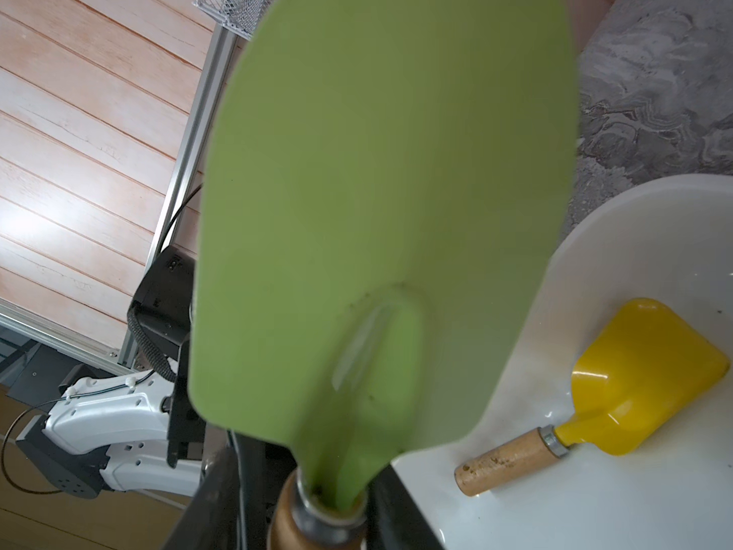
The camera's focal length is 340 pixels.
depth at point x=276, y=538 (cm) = 7.2
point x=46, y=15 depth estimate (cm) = 41.8
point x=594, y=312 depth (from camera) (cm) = 26.2
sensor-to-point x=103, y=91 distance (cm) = 46.3
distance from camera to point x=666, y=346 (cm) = 22.5
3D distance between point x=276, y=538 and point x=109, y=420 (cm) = 33.6
